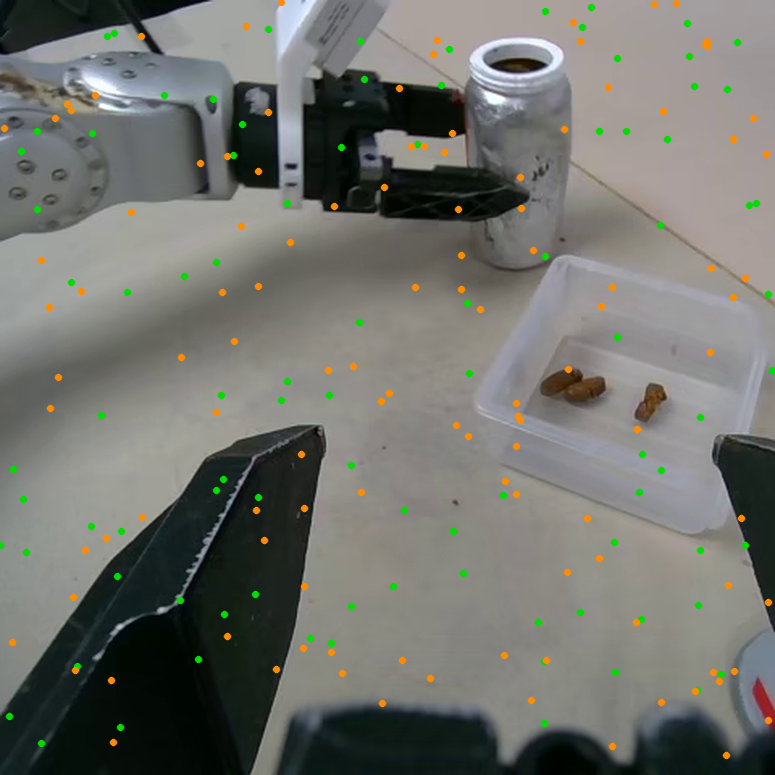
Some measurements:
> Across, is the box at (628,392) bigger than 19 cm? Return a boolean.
false
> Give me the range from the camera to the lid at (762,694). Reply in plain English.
Seen from the camera, the lid at (762,694) lies at a depth of 22 cm.
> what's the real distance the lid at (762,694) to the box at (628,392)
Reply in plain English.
A string stretched from the lid at (762,694) to the box at (628,392) would measure 14 cm.
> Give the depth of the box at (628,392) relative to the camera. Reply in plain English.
From the viewpoint of this photo, the box at (628,392) is 31 cm away.
